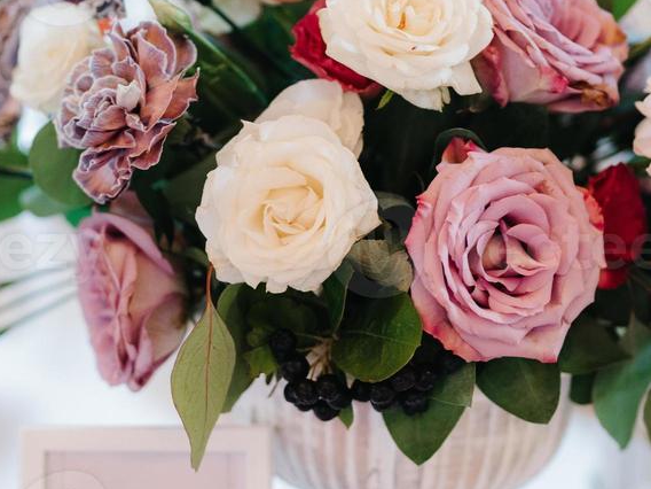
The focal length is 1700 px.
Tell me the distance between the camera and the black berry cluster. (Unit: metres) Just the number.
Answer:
0.71
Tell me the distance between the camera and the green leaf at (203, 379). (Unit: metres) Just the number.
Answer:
0.68
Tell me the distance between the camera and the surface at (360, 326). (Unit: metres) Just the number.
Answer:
0.70
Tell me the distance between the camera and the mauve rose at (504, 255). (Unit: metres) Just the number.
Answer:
0.68
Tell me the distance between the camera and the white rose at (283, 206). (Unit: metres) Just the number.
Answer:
0.66
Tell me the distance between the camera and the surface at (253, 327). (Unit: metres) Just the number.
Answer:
0.72
